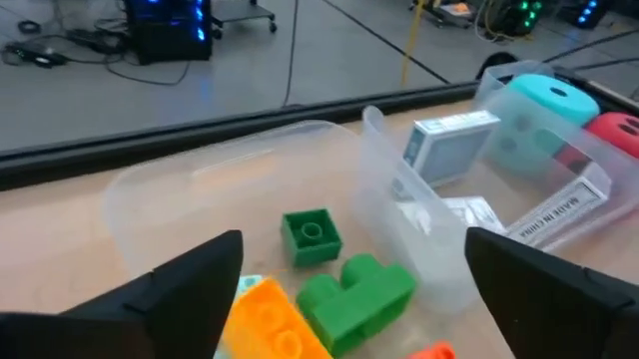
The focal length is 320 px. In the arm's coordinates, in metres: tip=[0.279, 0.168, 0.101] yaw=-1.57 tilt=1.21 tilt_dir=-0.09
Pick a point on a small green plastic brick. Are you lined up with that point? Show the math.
Small green plastic brick: pixel (312, 238)
Where the gripper would land if lowered straight down: (310, 326)
Gap right in the image ≈ 0.002 m
Gap up in the image ≈ 0.064 m
Image right, in the arm's axes = (cos(yaw), sin(yaw)) = (cos(-1.57), sin(-1.57)) = (0.001, -1.000)
Image up, in the arm's axes = (-sin(yaw), cos(yaw)) = (1.000, 0.001)
Move = gap right × image right + gap up × image up = 0.002 × (0.001, -1.000) + 0.064 × (1.000, 0.001) = (0.064, -0.002) m
New position = tip + move = (0.279, 0.168) + (0.064, -0.002) = (0.343, 0.166) m
Length of the move = √(0.064² + (-0.002)²) = 0.064 m
Lined up (within 0.02 m)? 0.064 ≥ 0.02, so no
